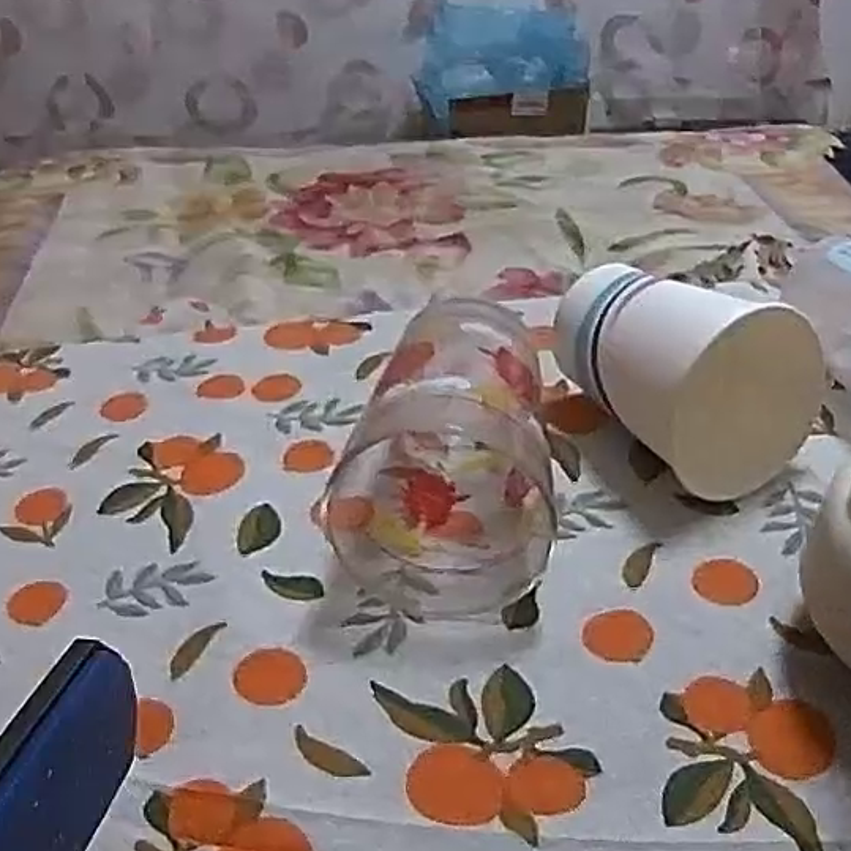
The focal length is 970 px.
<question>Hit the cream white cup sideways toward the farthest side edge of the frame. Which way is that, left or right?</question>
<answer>left</answer>
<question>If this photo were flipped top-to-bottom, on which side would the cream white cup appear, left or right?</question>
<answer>right</answer>
